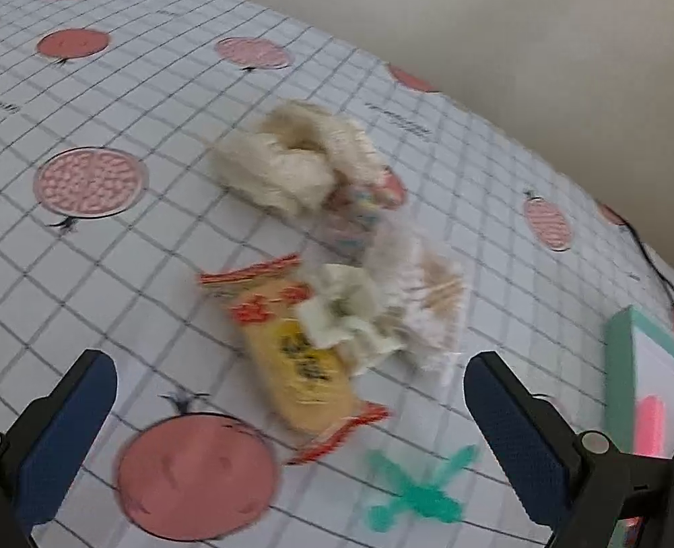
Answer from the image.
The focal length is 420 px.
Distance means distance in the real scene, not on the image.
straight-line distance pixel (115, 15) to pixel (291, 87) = 209 millimetres
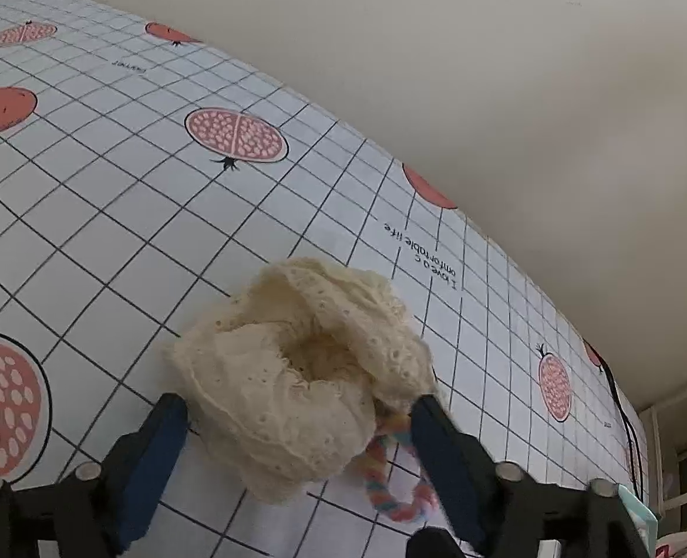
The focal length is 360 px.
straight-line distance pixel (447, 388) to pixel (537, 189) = 292 millimetres
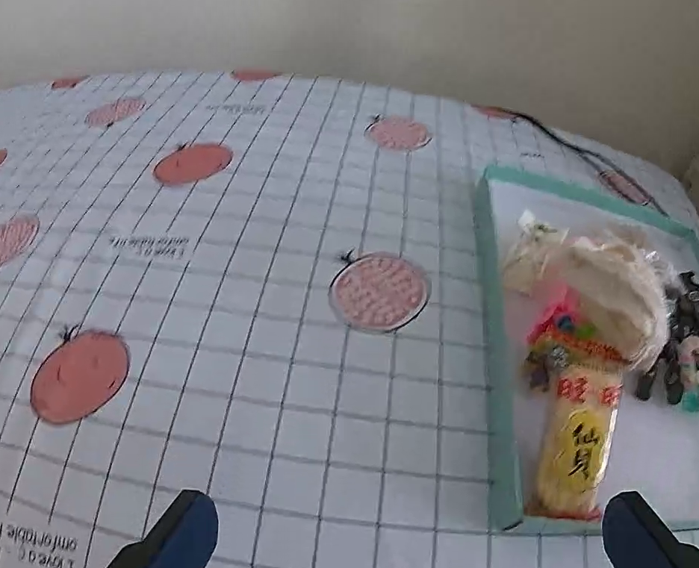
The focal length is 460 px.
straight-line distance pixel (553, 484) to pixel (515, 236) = 212 millimetres
